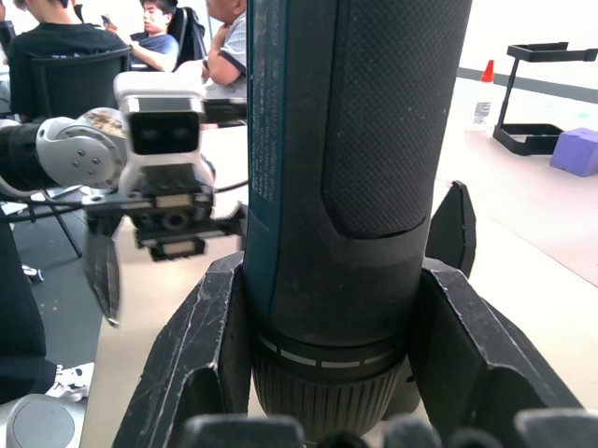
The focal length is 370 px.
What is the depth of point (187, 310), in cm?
6.9
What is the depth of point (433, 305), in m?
0.075
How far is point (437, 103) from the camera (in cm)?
6.0
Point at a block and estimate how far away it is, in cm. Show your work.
Location: (576, 151)
Opposite edges: (574, 130), (574, 174)
Span in pixels = 174 − 130 = 44 px
Physical span ≈ 6.0 cm
Depth = focal length × physical span ÷ span in pixels = 370 × 6.0 ÷ 44 = 50.5 cm
